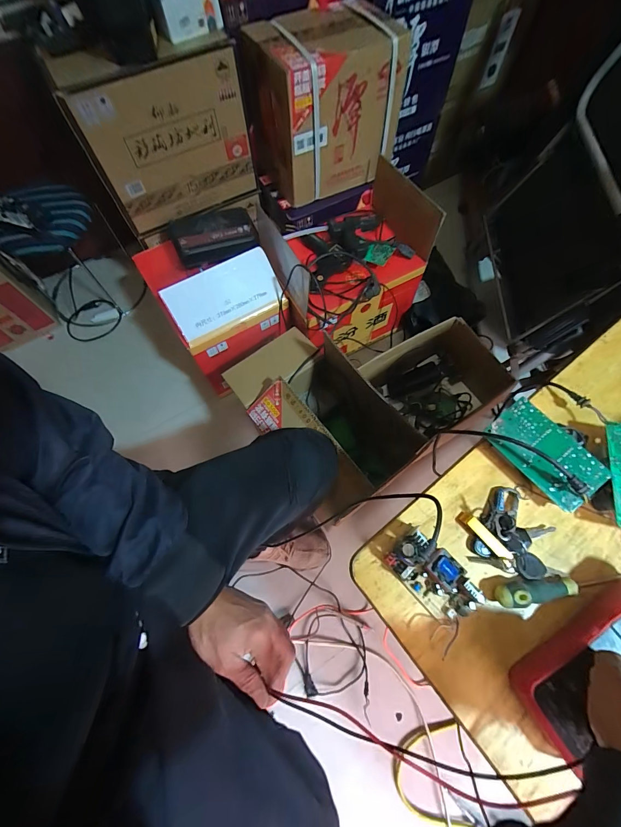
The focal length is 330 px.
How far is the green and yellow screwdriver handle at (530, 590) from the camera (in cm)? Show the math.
Edges: (493, 595), (578, 589)
Actual size ≈ 9.0 cm
Size in the image = √((578 − 493)² + (595 − 589)²) = 85 px
Distance from the camera = focal length × actual size ÷ size in the image = 330 × 9.0 ÷ 85 = 34.9 cm
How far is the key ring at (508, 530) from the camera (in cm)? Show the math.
Edges: (464, 527), (555, 528)
Actual size ≈ 10.2 cm
Size in the image = √((555 − 464)² + (528 − 527)²) = 91 px
Distance from the camera = focal length × actual size ÷ size in the image = 330 × 10.2 ÷ 91 = 37.0 cm
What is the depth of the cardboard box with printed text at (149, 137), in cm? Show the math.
Edges: (109, 60), (139, 239)
Actual size ≈ 43.4 cm
Size in the image = √((139 − 109)² + (239 − 60)²) = 181 px
Distance from the camera = focal length × actual size ÷ size in the image = 330 × 43.4 ÷ 181 = 79.1 cm
